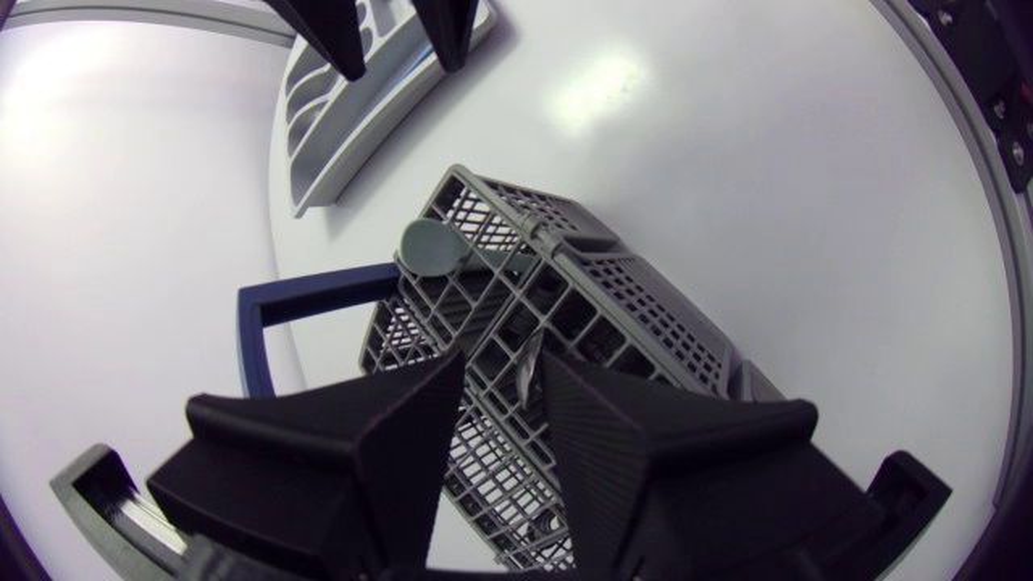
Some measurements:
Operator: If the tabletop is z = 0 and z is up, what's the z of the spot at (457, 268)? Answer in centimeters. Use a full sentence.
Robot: Measured up from the tabletop, the spot at (457, 268) is at 12.0 cm.
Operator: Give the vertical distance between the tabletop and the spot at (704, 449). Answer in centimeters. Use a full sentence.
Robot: Relative to the tabletop, the height of the spot at (704, 449) is 19.2 cm.
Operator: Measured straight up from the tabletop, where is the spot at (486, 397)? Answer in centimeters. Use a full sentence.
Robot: The spot at (486, 397) is 12.1 cm above the tabletop.
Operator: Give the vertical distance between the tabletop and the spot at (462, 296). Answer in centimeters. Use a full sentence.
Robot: Relative to the tabletop, the height of the spot at (462, 296) is 11.8 cm.
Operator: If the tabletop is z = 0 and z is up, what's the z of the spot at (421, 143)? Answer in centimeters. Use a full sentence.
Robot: The spot at (421, 143) is 0.0 cm above the tabletop.
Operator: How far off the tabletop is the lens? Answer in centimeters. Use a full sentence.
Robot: The camera is 23.7 cm above the tabletop.
